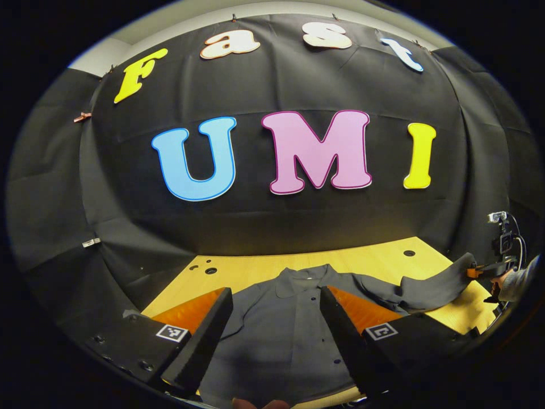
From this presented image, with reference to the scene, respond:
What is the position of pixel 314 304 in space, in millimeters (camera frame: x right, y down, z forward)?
(111, 301, 406)

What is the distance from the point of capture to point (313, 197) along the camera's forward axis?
24.73 inches

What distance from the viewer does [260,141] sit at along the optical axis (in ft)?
1.835

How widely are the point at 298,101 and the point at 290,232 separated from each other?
1.777ft

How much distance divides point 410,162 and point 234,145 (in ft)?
2.144

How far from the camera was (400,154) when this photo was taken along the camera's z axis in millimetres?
527

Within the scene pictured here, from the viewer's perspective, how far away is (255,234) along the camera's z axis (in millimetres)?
716

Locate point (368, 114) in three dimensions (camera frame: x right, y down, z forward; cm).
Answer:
(32.9, -35.5, 49.1)

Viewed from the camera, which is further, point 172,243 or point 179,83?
point 172,243

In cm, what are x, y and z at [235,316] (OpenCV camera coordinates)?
(-9.9, 33.7, 39.1)

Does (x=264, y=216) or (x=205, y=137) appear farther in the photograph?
(x=264, y=216)

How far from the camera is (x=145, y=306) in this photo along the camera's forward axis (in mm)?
631

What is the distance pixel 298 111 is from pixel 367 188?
38.6 centimetres

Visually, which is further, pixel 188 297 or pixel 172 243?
pixel 172 243

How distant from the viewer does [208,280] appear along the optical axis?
1.966 feet

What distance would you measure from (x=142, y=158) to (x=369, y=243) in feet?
3.415

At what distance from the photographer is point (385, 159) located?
1.780 feet

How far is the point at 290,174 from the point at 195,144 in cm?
35.3

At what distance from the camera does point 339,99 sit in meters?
0.484

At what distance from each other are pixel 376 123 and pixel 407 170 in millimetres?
237

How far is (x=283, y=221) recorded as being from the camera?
678 millimetres
